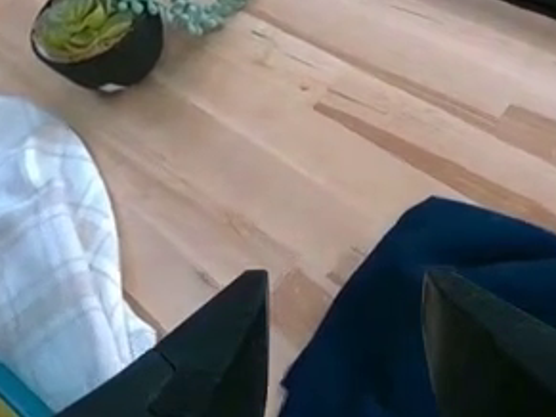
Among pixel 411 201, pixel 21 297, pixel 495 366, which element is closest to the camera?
pixel 495 366

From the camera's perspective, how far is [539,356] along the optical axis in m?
0.072

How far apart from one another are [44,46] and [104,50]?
4.7 centimetres

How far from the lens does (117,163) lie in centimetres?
47.8

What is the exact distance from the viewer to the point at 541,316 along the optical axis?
306mm

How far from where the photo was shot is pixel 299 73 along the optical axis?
0.460m

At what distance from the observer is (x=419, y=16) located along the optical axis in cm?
44.7

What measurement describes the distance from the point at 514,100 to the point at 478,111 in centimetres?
2.4

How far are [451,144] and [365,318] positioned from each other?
0.422ft

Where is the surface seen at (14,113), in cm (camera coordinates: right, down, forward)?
(-21.5, -7.8, 51.1)

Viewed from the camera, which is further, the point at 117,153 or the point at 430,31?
the point at 117,153

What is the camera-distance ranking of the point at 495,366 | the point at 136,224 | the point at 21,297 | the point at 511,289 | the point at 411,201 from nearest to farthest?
the point at 495,366, the point at 511,289, the point at 411,201, the point at 21,297, the point at 136,224

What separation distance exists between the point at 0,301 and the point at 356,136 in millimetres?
263

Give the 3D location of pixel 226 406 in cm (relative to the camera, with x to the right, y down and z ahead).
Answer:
(-0.6, 2.2, 7.1)

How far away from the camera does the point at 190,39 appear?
512 mm

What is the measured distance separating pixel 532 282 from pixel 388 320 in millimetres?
76

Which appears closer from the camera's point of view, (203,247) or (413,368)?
(413,368)

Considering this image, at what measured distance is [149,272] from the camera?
0.425m

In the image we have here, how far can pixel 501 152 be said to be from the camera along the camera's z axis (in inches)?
14.98

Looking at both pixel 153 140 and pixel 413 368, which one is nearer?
pixel 413 368

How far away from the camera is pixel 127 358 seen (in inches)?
15.14

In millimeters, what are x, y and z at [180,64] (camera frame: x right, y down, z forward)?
(-79, -117, 504)

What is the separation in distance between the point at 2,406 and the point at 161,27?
29.9cm
